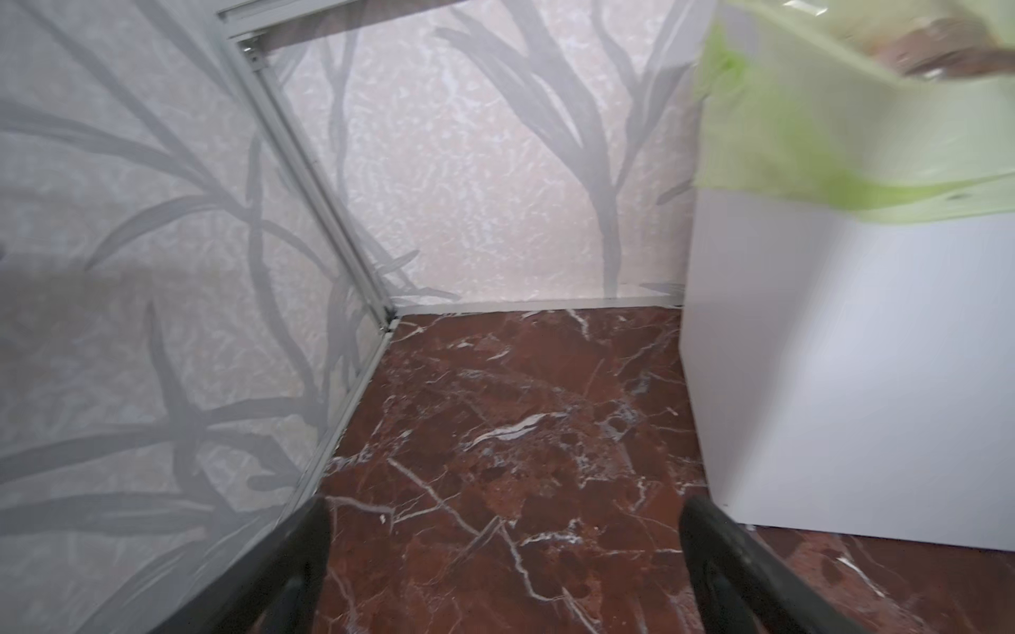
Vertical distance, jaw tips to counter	26.3 centimeters
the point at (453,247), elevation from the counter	8.7 centimeters
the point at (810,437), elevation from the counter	12.2 centimeters
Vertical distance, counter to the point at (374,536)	0.0 centimeters
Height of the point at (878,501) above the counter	6.1 centimeters
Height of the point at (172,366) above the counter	16.6 centimeters
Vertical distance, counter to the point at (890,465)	10.0 centimeters
